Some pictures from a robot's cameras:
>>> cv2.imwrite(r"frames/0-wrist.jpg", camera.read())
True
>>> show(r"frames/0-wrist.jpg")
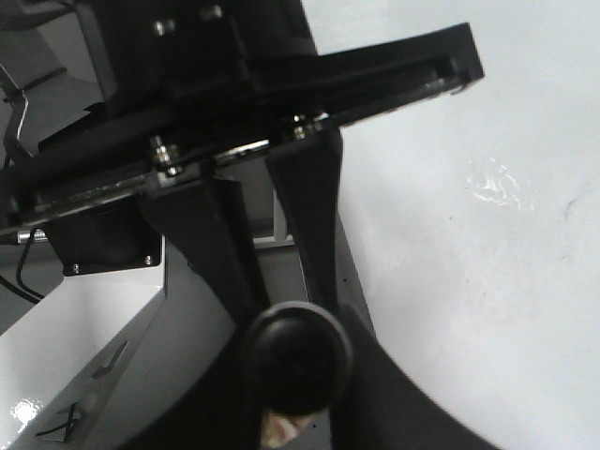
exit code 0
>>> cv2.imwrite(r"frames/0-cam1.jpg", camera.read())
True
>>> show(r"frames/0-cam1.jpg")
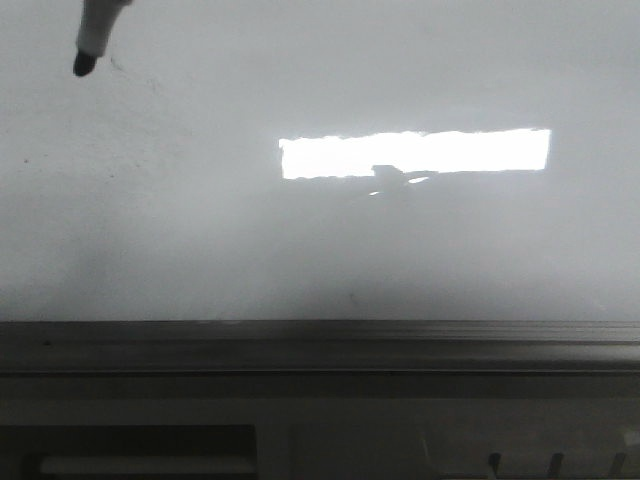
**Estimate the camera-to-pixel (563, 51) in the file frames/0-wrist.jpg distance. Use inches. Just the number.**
12.6

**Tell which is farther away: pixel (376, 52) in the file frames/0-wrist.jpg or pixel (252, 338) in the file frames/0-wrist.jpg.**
pixel (376, 52) in the file frames/0-wrist.jpg

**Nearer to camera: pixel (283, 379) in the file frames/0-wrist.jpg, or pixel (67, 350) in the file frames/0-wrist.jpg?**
pixel (283, 379) in the file frames/0-wrist.jpg

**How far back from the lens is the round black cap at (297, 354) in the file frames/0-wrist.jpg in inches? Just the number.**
3.2

